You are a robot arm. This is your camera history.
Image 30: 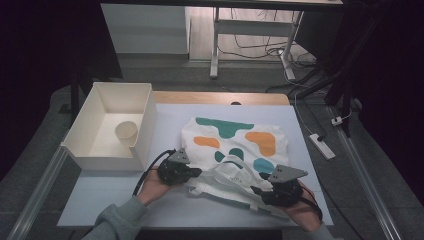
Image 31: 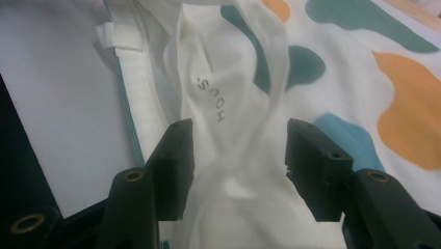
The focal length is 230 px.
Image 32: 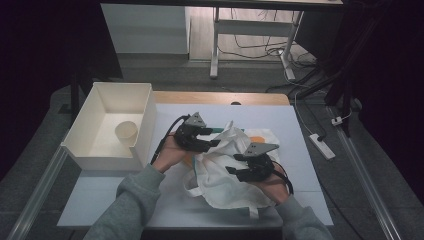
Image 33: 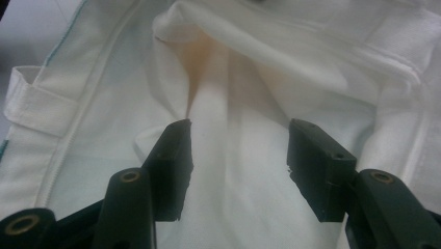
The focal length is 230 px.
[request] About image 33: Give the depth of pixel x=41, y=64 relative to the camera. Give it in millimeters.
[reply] 269 millimetres
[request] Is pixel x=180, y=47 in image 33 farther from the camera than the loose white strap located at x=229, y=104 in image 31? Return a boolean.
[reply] true
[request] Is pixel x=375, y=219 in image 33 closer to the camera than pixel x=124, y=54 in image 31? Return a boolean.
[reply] true
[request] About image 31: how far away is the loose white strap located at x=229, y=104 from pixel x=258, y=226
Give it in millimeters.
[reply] 90 millimetres
